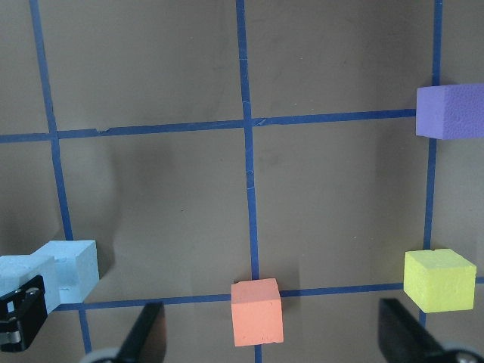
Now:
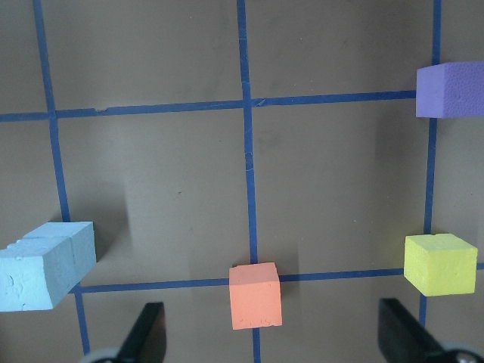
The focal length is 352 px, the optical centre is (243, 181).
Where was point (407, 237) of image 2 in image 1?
[406, 253]
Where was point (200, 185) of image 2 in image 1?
[202, 204]
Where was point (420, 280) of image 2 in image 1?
[420, 297]
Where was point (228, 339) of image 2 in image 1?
[230, 353]
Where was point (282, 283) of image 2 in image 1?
[283, 298]
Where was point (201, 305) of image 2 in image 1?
[203, 321]
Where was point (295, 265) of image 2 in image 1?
[296, 281]
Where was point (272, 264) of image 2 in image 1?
[273, 280]
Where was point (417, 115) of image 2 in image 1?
[417, 133]
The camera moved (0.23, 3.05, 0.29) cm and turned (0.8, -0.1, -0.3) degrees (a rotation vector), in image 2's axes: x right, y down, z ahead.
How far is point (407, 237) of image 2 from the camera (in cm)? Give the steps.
Match in image 1: (406, 253)
Lens distortion: small
Corrected for the turn = (406, 253) rotated by (-0.8, 0.1, 0.3) degrees = (407, 259)
Parallax in y = 259 - 237 = 22 px
Pixels from centre = 259 - 181 = 78 px
Depth = (focal length × move down - pixels from centre × move ahead) / parallax = (352 × 3.05 - 78 × 0.29) / 22 = (1073.6 - 22.62) / 22 = 1050.98 / 22 = 47.8 cm
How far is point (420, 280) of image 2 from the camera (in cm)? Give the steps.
Match in image 1: (420, 297)
Lens distortion: small
Corrected for the turn = (420, 297) rotated by (-0.8, 0.1, 0.3) degrees = (421, 304)
Parallax in y = 304 - 280 = 24 px
Pixels from centre = 304 - 181 = 123 px
Depth = (focal length × move down - pixels from centre × move ahead) / parallax = (352 × 3.05 - 123 × 0.29) / 24 = (1073.6 - 35.67) / 24 = 1037.93 / 24 = 43.2 cm
